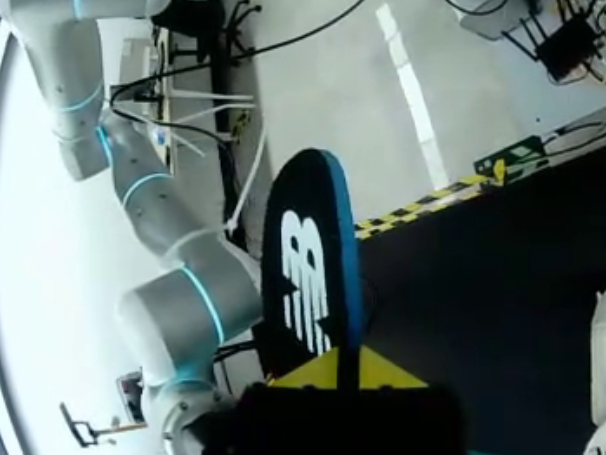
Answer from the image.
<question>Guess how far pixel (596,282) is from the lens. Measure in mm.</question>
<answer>311 mm</answer>
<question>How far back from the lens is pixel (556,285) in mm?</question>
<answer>359 mm</answer>
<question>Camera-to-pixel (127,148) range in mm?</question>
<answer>507 mm</answer>
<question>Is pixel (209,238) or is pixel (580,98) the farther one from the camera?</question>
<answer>pixel (580,98)</answer>
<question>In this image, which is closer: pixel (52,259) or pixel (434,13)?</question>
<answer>pixel (434,13)</answer>
